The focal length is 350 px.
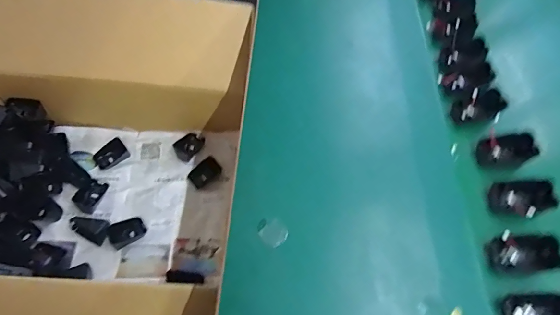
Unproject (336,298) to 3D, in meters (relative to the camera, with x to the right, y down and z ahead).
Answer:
(0.064, 0.159, 0.398)

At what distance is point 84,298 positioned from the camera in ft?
1.587

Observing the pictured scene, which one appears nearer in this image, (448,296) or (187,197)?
(448,296)

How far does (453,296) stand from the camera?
15.73 inches

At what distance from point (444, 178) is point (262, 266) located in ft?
0.925

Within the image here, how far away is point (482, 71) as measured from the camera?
1.835 ft

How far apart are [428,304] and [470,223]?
0.419ft

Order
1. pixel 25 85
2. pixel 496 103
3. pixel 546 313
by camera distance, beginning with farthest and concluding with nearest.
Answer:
pixel 25 85 → pixel 496 103 → pixel 546 313

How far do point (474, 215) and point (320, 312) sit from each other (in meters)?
0.241

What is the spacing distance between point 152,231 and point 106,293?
210 mm

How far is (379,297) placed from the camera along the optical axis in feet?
1.310

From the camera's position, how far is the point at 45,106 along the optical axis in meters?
0.731

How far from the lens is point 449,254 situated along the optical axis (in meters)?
0.432

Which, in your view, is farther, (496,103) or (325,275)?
(496,103)

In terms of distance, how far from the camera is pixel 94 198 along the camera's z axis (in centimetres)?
71.4

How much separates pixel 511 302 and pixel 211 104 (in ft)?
1.825

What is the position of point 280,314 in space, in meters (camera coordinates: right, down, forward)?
(0.001, 0.172, 0.388)

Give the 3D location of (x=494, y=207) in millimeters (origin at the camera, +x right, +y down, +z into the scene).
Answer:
(282, 66, 464)

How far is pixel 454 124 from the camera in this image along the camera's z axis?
1.758ft

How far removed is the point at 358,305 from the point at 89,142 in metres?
0.651

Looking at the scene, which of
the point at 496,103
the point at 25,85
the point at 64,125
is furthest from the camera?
the point at 64,125

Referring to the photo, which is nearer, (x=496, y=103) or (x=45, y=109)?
(x=496, y=103)

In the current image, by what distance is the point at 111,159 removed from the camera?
2.455 feet
